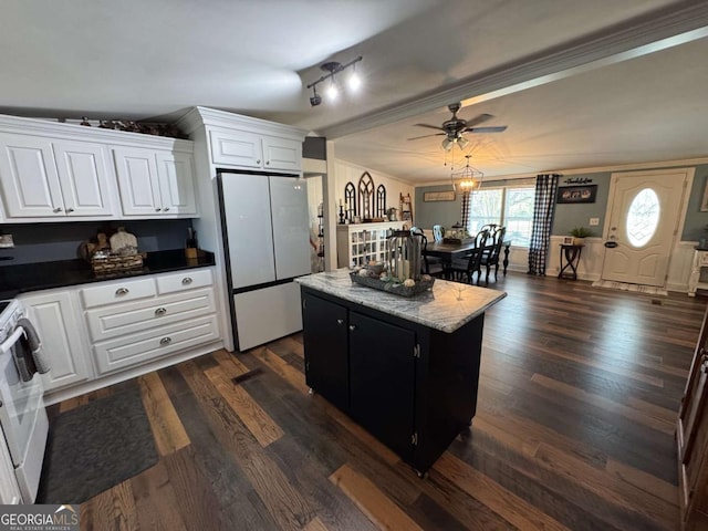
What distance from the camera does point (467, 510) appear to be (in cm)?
138

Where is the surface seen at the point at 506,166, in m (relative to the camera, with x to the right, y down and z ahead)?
(2.95, -1.92, 5.48)

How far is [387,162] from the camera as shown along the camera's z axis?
546cm

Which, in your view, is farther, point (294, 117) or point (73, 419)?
point (294, 117)

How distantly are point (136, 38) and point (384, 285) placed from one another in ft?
6.15

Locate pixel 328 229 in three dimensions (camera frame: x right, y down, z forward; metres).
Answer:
(-0.33, -0.46, 3.60)

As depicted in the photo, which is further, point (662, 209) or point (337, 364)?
point (662, 209)

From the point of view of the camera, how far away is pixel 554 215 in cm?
573

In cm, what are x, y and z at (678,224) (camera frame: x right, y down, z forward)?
(531, -68, 462)

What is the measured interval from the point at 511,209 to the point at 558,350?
171 inches

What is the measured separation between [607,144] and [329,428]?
16.5 ft

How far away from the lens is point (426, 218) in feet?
25.1

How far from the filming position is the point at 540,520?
1.33 metres

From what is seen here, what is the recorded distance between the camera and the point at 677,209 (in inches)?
181

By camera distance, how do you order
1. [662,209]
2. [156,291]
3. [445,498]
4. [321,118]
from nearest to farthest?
1. [445,498]
2. [156,291]
3. [321,118]
4. [662,209]

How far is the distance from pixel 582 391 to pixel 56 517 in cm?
334

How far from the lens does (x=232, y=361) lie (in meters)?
2.73

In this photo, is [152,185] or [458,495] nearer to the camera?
[458,495]

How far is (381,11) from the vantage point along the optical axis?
4.50 feet

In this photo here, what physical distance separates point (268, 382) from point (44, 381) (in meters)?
1.58

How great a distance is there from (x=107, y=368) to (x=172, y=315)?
23.3 inches

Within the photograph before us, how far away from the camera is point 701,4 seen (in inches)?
54.2

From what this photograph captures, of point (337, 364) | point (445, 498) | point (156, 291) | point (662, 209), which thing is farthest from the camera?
point (662, 209)
